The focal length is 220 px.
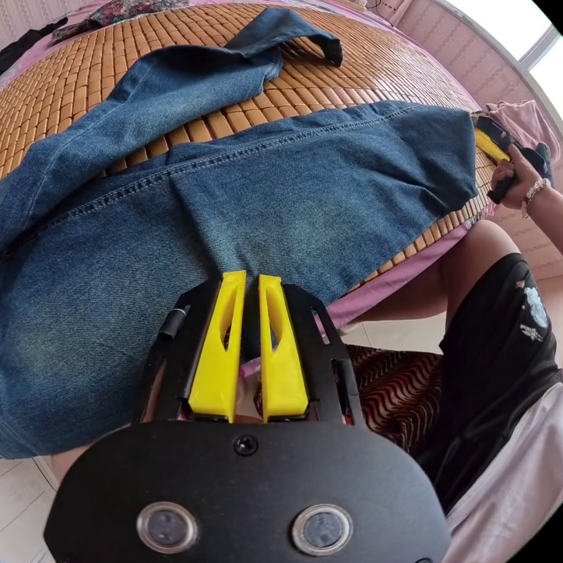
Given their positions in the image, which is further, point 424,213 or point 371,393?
point 371,393

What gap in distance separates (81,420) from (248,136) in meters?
0.337

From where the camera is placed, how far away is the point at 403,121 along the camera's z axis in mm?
280

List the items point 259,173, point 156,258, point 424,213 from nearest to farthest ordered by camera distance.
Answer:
1. point 156,258
2. point 259,173
3. point 424,213

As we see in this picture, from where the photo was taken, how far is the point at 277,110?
0.245 meters

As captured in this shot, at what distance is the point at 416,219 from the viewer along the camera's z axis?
243 mm

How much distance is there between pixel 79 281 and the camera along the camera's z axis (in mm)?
142

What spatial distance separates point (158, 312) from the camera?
6.25 inches

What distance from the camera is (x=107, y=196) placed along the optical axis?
153mm

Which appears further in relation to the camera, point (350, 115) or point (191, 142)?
point (350, 115)

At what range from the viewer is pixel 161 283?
6.32 inches

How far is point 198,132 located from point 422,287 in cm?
55.3

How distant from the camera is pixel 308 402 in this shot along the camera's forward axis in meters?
0.066

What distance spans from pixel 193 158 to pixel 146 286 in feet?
0.434

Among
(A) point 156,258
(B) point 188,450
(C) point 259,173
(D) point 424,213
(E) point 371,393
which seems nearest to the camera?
(B) point 188,450

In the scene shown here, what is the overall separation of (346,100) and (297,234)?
0.293 meters

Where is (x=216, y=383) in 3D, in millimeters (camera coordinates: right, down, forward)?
(-21, 34, 67)

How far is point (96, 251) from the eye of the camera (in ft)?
0.489

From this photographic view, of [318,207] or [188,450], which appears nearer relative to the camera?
[188,450]

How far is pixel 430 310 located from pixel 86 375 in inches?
25.99

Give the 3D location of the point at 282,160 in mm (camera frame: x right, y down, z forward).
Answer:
(3, -128, 212)

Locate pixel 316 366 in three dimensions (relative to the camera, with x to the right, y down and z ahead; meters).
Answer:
(0.013, 0.031, 0.077)

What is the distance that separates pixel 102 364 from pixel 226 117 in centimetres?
30.5
